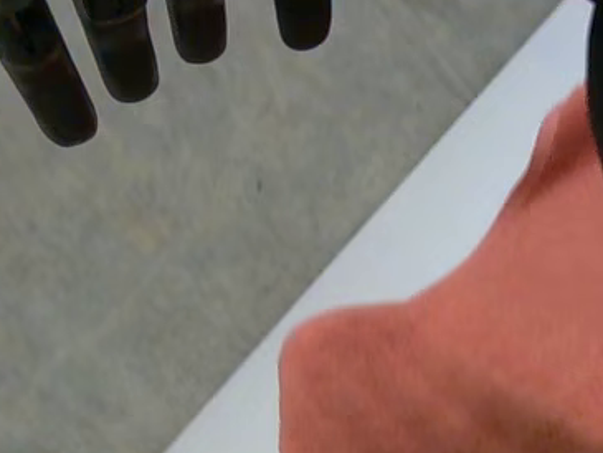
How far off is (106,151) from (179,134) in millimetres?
63

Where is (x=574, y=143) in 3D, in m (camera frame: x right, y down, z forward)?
(0.154, -0.047, 0.367)

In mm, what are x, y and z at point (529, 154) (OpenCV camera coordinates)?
(160, -50, 457)

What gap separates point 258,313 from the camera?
61.3 centimetres

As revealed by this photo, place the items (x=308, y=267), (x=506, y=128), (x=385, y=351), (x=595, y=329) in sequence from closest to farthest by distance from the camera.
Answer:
(x=595, y=329) < (x=385, y=351) < (x=506, y=128) < (x=308, y=267)

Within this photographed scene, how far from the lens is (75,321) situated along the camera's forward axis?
572 millimetres

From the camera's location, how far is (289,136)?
0.607 meters

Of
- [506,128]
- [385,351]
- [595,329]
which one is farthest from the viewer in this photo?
[506,128]

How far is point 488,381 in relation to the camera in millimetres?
296

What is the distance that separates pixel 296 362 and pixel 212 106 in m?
0.319

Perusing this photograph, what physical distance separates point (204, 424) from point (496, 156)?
33.8cm

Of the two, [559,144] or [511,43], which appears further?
[511,43]

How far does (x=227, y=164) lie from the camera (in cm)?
59.4

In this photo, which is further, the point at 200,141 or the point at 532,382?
the point at 200,141

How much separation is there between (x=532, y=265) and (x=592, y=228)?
35mm

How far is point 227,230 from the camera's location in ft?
1.965

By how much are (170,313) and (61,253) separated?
0.351ft

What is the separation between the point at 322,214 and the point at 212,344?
0.162 m

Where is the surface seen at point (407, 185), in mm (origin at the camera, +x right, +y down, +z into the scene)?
(100, -37, 615)

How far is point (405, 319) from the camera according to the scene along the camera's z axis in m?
0.353

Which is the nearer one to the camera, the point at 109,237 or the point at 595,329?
the point at 595,329

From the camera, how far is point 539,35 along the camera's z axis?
63.7cm

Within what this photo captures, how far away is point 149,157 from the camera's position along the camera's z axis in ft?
1.890
